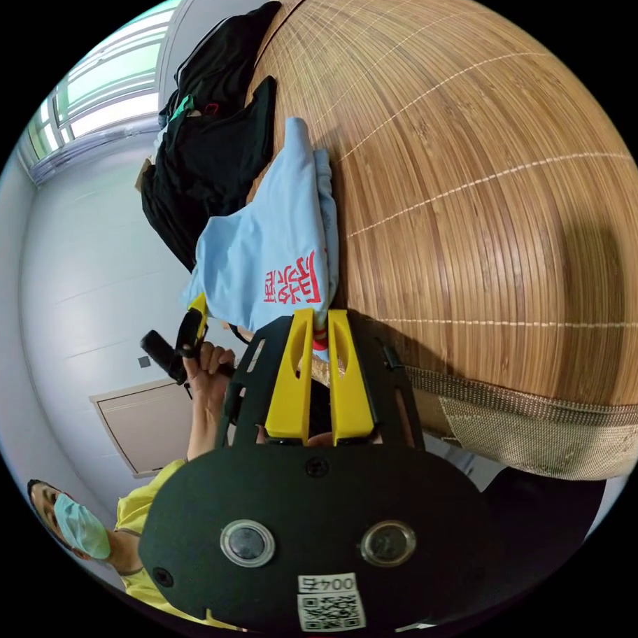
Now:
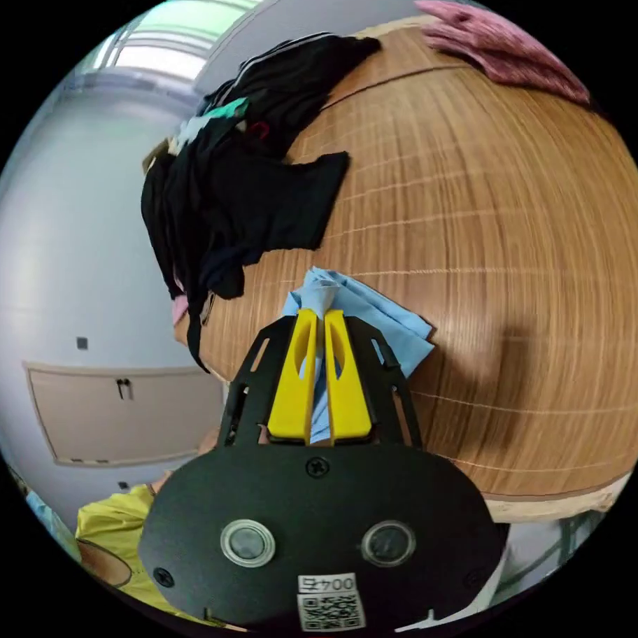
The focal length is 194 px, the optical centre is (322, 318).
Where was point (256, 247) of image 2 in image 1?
[236, 194]
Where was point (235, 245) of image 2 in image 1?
[224, 205]
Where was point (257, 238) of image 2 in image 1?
[234, 186]
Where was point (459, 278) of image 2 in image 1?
[378, 67]
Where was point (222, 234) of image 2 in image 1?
[211, 201]
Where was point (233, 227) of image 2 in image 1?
[215, 190]
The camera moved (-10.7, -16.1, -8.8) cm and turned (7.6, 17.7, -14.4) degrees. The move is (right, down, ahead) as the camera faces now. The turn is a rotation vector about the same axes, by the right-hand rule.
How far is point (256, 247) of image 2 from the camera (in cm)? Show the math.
Match in image 1: (236, 194)
Lens distortion: too large to triangulate
Estimated depth ≈ 52.6 cm
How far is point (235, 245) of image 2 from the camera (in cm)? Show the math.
Match in image 1: (224, 205)
Lens distortion: too large to triangulate
Estimated depth ≈ 56.3 cm
